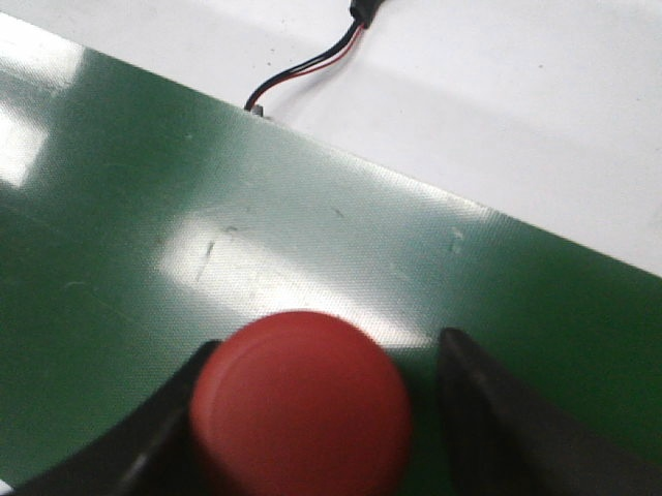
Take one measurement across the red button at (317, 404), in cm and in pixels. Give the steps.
Physical span ≈ 4.1 cm
Opposite edges: (191, 404), (409, 404)
Span in pixels = 409 − 191 = 218 px
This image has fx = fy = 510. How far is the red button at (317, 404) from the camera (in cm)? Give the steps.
Distance from the camera = focal length × physical span ÷ span in pixels = 510 × 4.1 ÷ 218 = 9.6 cm
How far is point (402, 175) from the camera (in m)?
0.172
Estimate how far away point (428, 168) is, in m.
0.249
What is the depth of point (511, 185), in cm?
24.1
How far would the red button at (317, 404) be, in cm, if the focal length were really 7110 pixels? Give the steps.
Distance from the camera = focal length × physical span ÷ span in pixels = 7110 × 4.1 ÷ 218 = 133.7 cm
